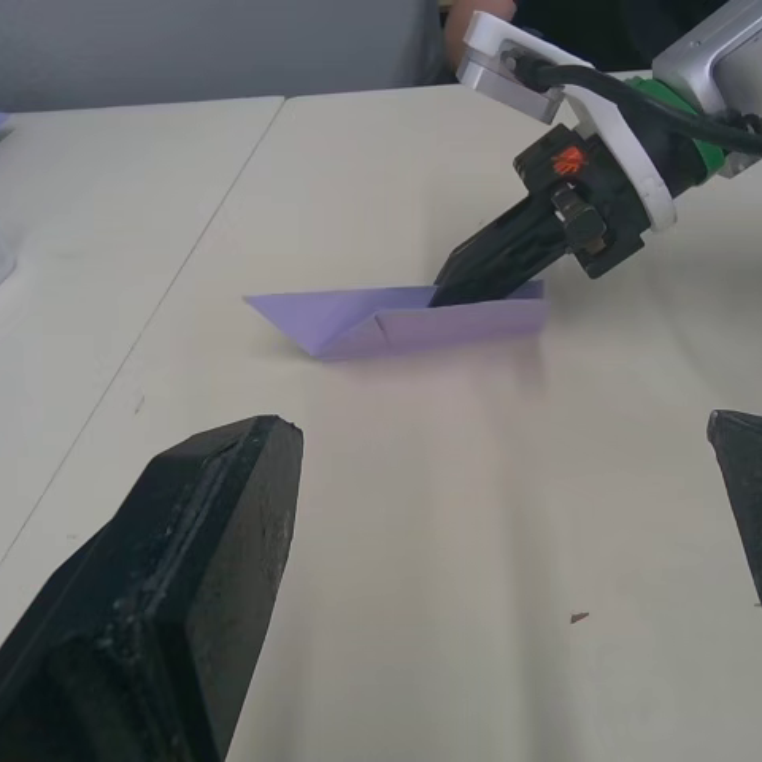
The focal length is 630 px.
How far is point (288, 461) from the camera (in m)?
0.093
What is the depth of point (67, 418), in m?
0.307
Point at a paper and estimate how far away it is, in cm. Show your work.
Pixel: (370, 321)
Endpoints: (280, 328), (546, 313)
Size in pixels = sqrt((546 - 280)^2 + (328 - 313)^2) = 266 px
Real size: about 13.1 cm
Distance from the camera = focal length * real size / size in pixels = 630 * 13.1 / 266 = 31.0 cm
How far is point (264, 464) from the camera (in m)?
0.080
